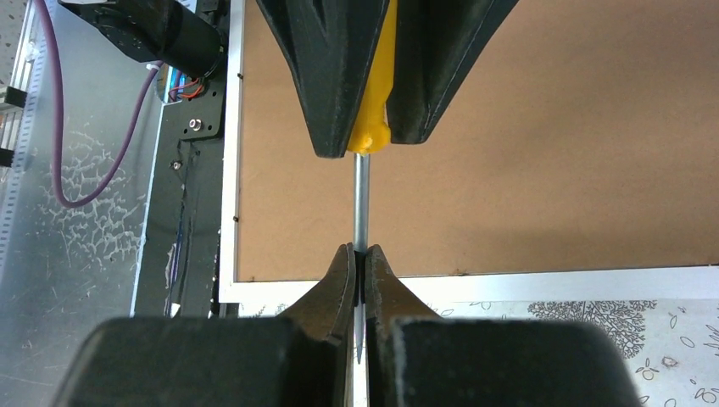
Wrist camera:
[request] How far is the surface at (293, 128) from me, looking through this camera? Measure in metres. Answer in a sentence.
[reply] I'd say 0.35 metres.
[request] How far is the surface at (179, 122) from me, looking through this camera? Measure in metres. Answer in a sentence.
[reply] I'd say 0.44 metres.
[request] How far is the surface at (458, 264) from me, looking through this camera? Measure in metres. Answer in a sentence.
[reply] I'd say 0.26 metres.
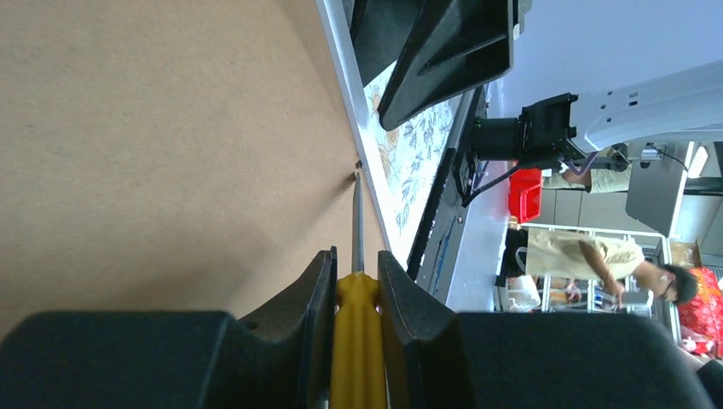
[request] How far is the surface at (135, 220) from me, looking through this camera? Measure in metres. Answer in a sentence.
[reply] I'd say 0.12 metres.
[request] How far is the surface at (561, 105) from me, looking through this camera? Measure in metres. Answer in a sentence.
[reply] I'd say 0.46 metres.
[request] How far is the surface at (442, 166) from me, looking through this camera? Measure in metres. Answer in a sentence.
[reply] I'd say 0.47 metres.
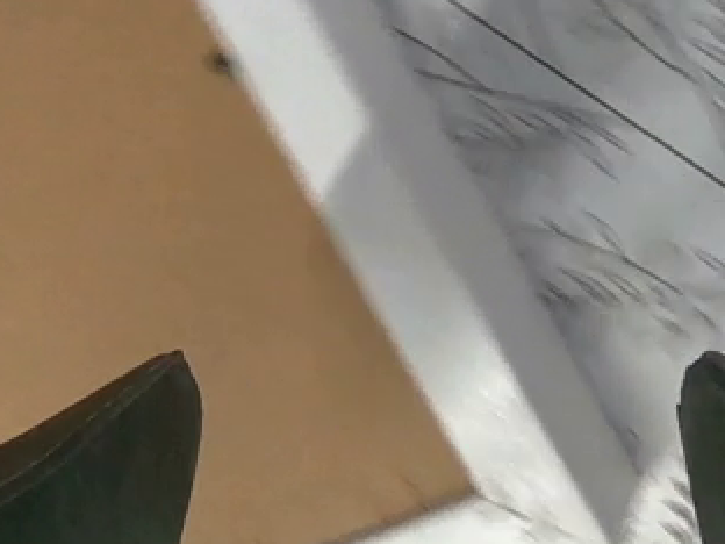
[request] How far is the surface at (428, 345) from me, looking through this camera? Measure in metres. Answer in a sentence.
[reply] I'd say 0.18 metres.
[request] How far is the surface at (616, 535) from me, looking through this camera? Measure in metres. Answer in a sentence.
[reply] I'd say 0.19 metres.
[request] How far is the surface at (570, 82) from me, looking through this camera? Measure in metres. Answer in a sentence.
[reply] I'd say 0.18 metres.
